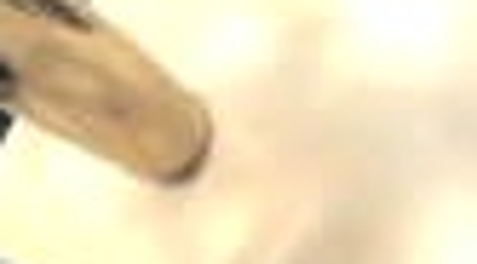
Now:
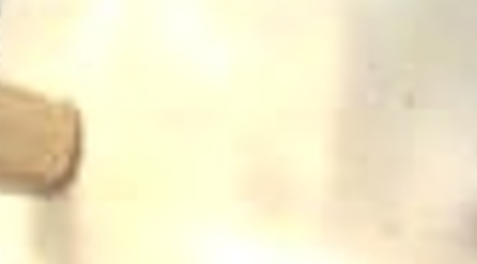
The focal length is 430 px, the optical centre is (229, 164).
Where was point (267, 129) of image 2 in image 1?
[423, 206]
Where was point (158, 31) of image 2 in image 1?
[321, 70]
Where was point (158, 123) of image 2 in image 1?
[306, 158]
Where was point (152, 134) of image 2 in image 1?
[297, 167]
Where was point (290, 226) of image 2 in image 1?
out of view
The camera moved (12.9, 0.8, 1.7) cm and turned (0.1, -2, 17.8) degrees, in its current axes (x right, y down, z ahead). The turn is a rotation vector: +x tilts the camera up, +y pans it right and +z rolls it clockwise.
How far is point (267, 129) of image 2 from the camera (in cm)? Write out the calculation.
Same point in image 1: (423, 206)
Lens distortion: too large to triangulate
Depth by eye: about 27.4 cm
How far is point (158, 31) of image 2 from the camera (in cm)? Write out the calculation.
Same point in image 1: (321, 70)
Lens distortion: small
With the camera's turn undone = (321, 70) rotated by (-0.1, 2, -17.8) degrees = (303, 44)
Parallax in x = 303 - 158 = 145 px
Pixels from centre = 303 - 229 = 74 px
Depth = (focal length * move right - pixels from centre * move ahead) / parallax = (430 * 12.9 - 74 * 1.7) / 145 = (5547 - 125.8) / 145 = 5421.2 / 145 = 37.4 cm
